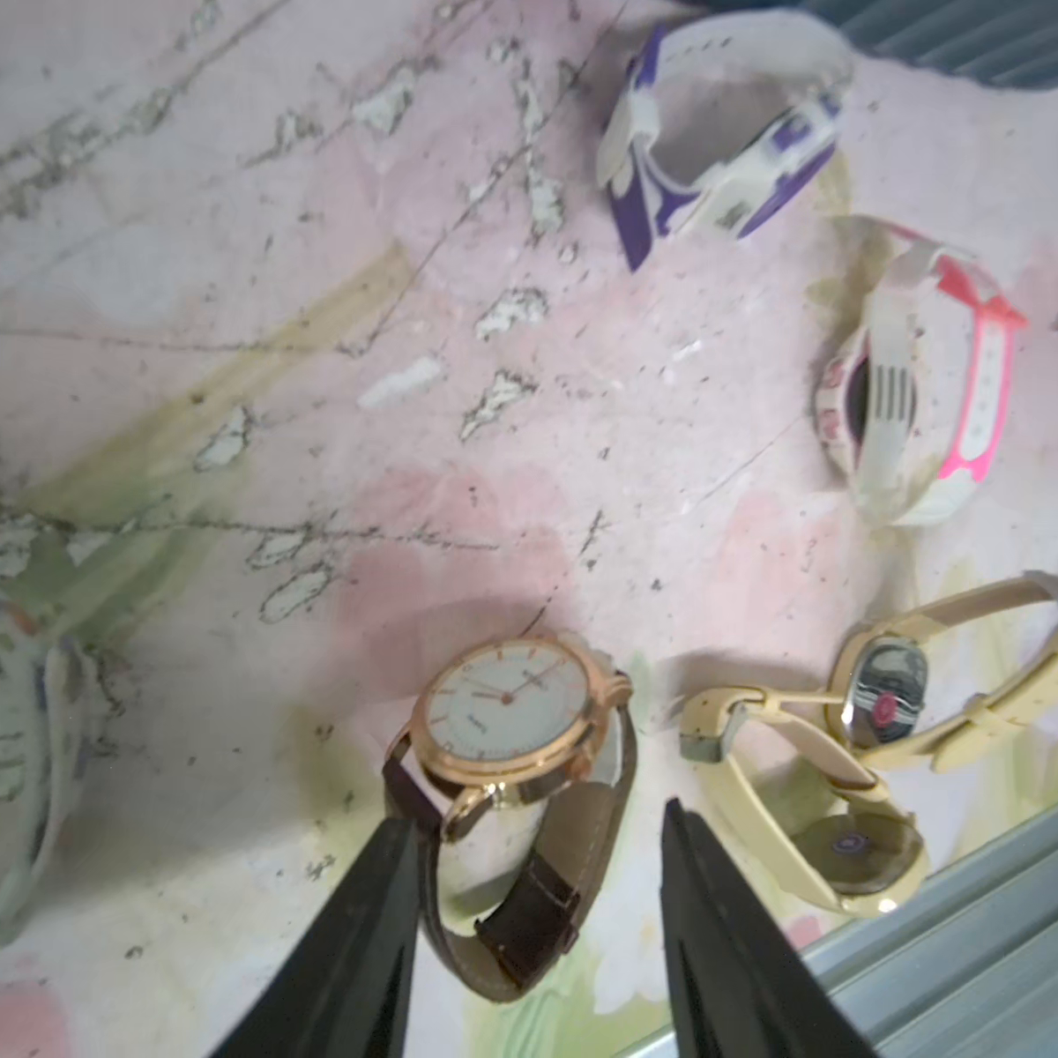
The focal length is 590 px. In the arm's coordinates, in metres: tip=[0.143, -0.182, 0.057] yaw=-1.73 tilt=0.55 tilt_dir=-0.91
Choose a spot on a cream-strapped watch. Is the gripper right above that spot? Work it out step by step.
Cream-strapped watch: at (879, 681)
Spot straight below the gripper: (516, 813)
Offset right in the picture: about 0.127 m
Offset up in the picture: about -0.004 m
Picture right, in the arm's axes = (cos(yaw), sin(yaw)) = (cos(-1.73), sin(-1.73)) = (-0.159, -0.987)
Picture up, in the arm's axes = (-sin(yaw), cos(yaw)) = (0.987, -0.159)
Move = offset right * picture right + offset up * picture up = 0.127 * (-0.159, -0.987) + (-0.004) * (0.987, -0.159) = (-0.024, -0.125) m
Goal = tip + move = (0.143, -0.182) + (-0.024, -0.125) = (0.119, -0.307) m
Distance to move = sqrt((-0.024)^2 + (-0.125)^2) = 0.127 m
Lined up (within 0.02 m)? 0.127 >= 0.02, so no
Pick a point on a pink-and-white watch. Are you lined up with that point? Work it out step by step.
Pink-and-white watch: at (926, 358)
Spot straight below the gripper: (516, 813)
Offset right in the picture: about 0.109 m
Offset up in the picture: about 0.081 m
Picture right, in the arm's axes = (cos(yaw), sin(yaw)) = (cos(-1.73), sin(-1.73)) = (-0.159, -0.987)
Picture up, in the arm's axes = (-sin(yaw), cos(yaw)) = (0.987, -0.159)
Move = offset right * picture right + offset up * picture up = 0.109 * (-0.159, -0.987) + 0.081 * (0.987, -0.159) = (0.063, -0.120) m
Goal = tip + move = (0.143, -0.182) + (0.063, -0.120) = (0.206, -0.302) m
Distance to move = sqrt(0.063^2 + (-0.120)^2) = 0.136 m
Lined up (within 0.02 m)? 0.136 >= 0.02, so no
